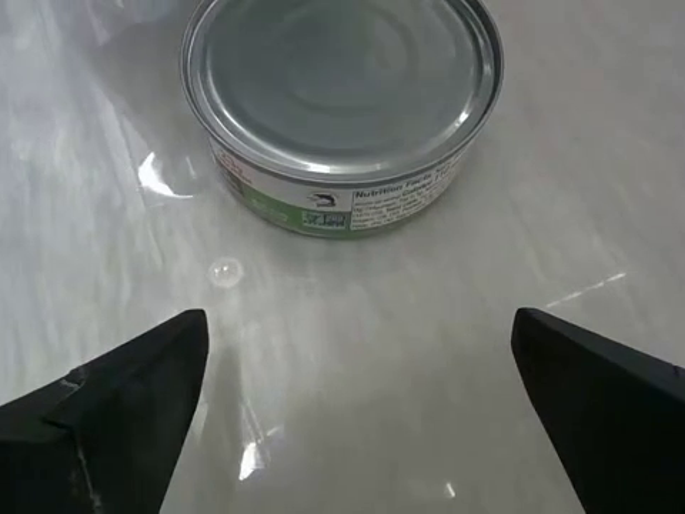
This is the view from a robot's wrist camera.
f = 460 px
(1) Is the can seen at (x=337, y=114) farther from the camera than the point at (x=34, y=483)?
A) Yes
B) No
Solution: A
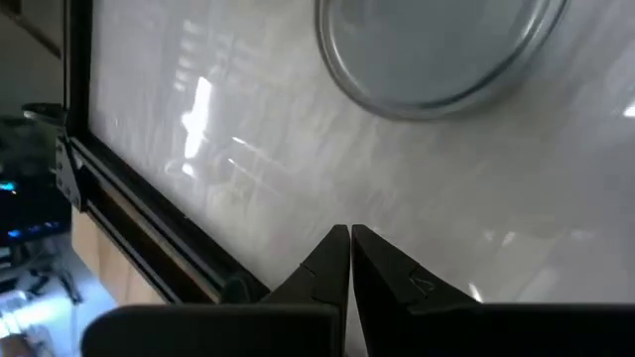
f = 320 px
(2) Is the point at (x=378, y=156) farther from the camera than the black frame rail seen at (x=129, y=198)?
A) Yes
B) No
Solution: B
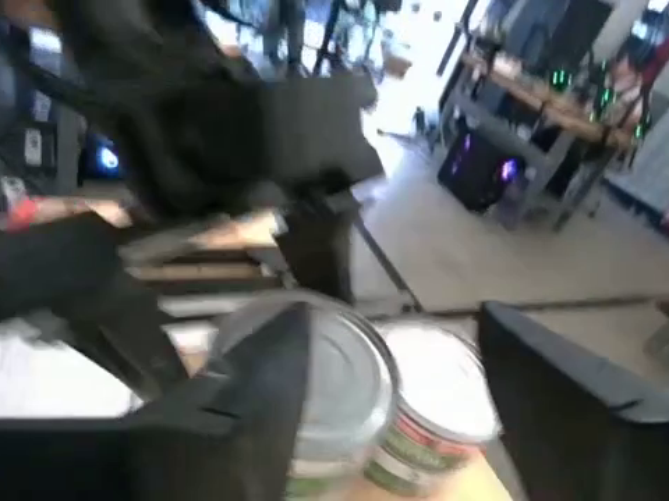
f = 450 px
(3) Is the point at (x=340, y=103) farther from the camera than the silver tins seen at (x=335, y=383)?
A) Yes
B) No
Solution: B
